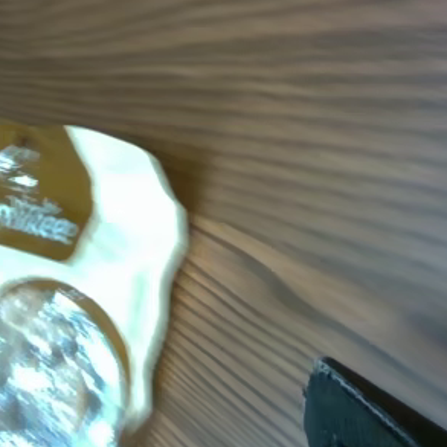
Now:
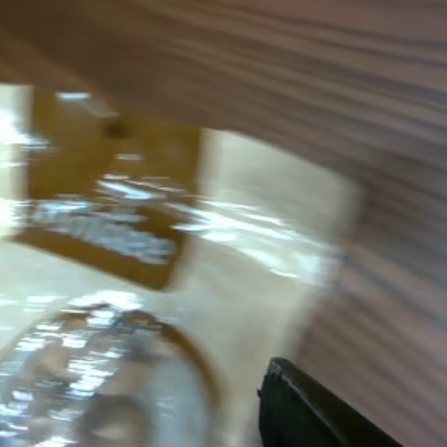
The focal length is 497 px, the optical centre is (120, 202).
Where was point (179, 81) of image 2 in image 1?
[23, 103]
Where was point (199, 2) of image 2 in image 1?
[25, 46]
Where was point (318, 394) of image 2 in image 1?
on the gripper
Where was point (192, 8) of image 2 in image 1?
[23, 52]
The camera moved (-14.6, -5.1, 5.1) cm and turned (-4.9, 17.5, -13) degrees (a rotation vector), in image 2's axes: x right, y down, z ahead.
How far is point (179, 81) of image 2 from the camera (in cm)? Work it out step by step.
Match in image 1: (23, 103)
Lens distortion: small
Without the rotation = (23, 103) rotated by (4.9, -17.5, 13) degrees = (-119, 4)
Shift in x = -119 - 179 = -298 px
Pixels from centre = -119 - 120 = -239 px
Depth = (focal length * move right - pixels from centre * move ahead) / shift = (497 * (-14.6) - (-239) * 5.1) / (-298) = (-7256.2 - (-1218.9)) / (-298) = -6037.3 / (-298) = 20.3 cm
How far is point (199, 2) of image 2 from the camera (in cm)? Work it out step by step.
Match in image 1: (25, 46)
Lens distortion: small
Without the rotation = (25, 46) rotated by (4.9, -17.5, 13) degrees = (-102, -60)
Shift in x = -102 - 199 = -301 px
Pixels from centre = -102 - 120 = -222 px
Depth = (focal length * move right - pixels from centre * move ahead) / shift = (497 * (-14.6) - (-222) * 5.1) / (-301) = (-7256.2 - (-1132.2)) / (-301) = -6124 / (-301) = 20.3 cm
